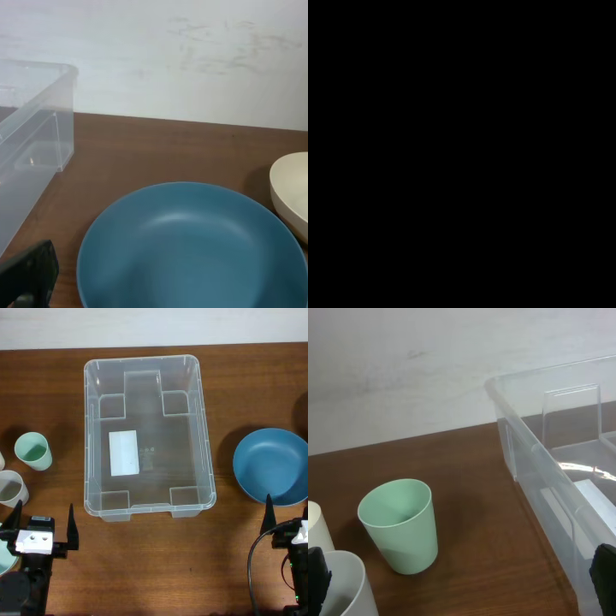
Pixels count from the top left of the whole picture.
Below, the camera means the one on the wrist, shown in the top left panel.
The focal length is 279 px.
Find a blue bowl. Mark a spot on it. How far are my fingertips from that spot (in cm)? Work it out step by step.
Where the fingertips would meet: at (189, 255), depth ≈ 9.5 cm
Blue bowl: at (192, 248), depth ≈ 30.6 cm
Forward = object depth - fingertip depth = 30.6 - 9.5 = 21.1 cm
Right of the fingertips ≈ 0.3 cm
Down from the fingertips ≈ 7.1 cm
Straight-line distance = √(forward² + right² + down²) = √(21.1² + 0.3² + 7.1²) = 22.3 cm
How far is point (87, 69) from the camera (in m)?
0.570
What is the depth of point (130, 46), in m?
0.549
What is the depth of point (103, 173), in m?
0.420
